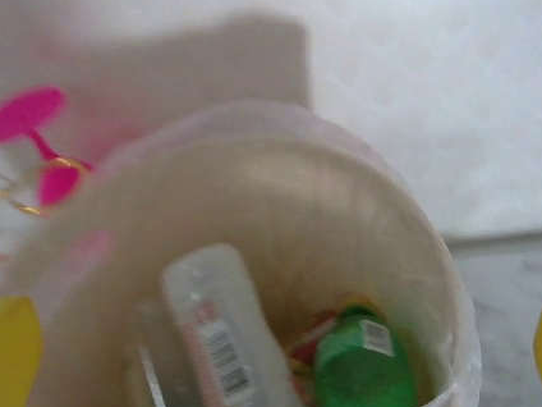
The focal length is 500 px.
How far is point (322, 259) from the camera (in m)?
0.398
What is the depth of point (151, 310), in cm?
37.6
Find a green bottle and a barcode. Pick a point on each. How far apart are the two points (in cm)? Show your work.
Green bottle: at (366, 384), depth ≈ 28.1 cm
Barcode: at (226, 364), depth ≈ 29.2 cm
Gap in the image plane ≈ 8.0 cm
Depth gap = 29.2 - 28.1 = 1.1 cm
Total distance = √(gap in the image plane² + depth gap²) = √(8.0² + 1.1²) = 8.1 cm
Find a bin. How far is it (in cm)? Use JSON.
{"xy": [263, 178], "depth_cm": 36.8}
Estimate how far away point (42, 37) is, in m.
0.436
